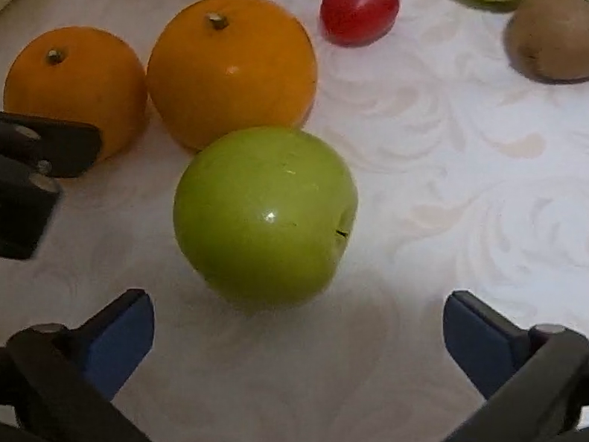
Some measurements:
Q1. Which way would a fan aimed from the red tomato at <360, 7> at the kiwi push the air, left or right as seen by the camera?
A1. right

Q2. To make the red tomato at <360, 7> as far from the camera as the green apple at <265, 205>, which way would the red tomato at <360, 7> need to move, toward the camera or away from the camera?
A2. toward the camera

Q3. Which way should a virtual pan shift the view, right or left, so that the kiwi drifts toward the centre?
A3. right

Q4. If the two were slid sideways, each keeping its distance from the camera, until they overlapped in the picture, which of the green apple or the red tomato at <360, 7> would be partly hidden?
A4. the red tomato

Q5. Reading the objects left to right like words in a sentence, does the red tomato at <360, 7> come before or after the bigger orange at <232, 64>?
A5. after

